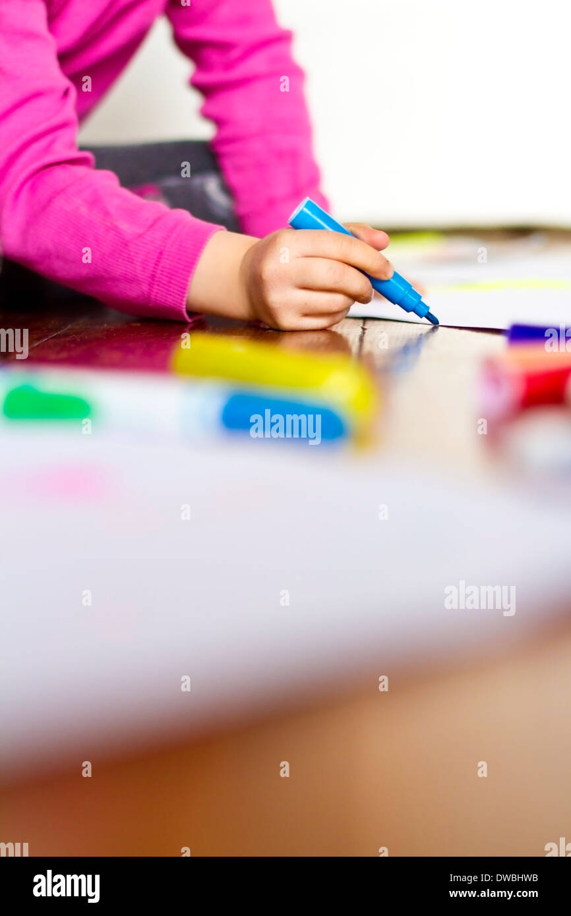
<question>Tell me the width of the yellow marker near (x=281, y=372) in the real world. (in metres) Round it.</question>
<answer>0.02 metres</answer>
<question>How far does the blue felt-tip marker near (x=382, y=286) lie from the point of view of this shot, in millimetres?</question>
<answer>956 millimetres</answer>
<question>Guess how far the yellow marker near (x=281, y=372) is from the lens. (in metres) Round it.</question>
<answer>0.70 metres</answer>
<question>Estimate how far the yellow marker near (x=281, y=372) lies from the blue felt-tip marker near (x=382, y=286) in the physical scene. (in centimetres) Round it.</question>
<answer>28 centimetres</answer>
